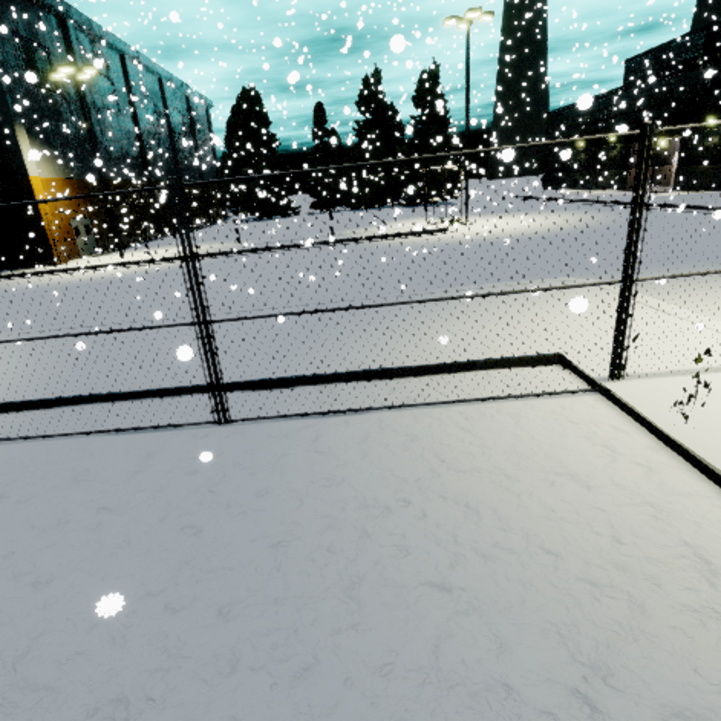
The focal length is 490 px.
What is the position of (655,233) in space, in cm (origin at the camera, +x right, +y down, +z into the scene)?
(1128, -479, 2022)

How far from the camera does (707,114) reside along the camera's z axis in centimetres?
3385

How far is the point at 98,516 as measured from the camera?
4.66 m

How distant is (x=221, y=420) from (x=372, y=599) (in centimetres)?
372

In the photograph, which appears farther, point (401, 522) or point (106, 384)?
point (106, 384)

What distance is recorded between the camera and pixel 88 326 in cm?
1225

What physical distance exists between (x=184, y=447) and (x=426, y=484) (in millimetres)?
3065

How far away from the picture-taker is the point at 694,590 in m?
3.45

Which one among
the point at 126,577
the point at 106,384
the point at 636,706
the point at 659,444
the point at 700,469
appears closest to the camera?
the point at 636,706

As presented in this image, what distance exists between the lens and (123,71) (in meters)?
43.3

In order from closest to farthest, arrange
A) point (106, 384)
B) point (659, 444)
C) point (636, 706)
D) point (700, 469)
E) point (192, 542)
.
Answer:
1. point (636, 706)
2. point (192, 542)
3. point (700, 469)
4. point (659, 444)
5. point (106, 384)

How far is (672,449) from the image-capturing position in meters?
5.17

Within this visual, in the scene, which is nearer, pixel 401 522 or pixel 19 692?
pixel 19 692

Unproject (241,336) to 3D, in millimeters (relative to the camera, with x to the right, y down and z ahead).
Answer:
(-2532, -485, 10165)

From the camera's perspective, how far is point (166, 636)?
3.25 m

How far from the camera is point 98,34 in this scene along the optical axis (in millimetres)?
37386

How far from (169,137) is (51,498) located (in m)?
58.3

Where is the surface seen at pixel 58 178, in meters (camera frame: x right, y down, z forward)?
(-19.58, -11.69, 31.19)

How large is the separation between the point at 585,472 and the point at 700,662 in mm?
2070

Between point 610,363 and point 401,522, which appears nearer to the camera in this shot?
point 401,522

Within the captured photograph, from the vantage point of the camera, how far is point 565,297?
35.8ft

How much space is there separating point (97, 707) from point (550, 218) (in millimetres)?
31196

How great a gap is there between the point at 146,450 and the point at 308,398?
92.5 inches
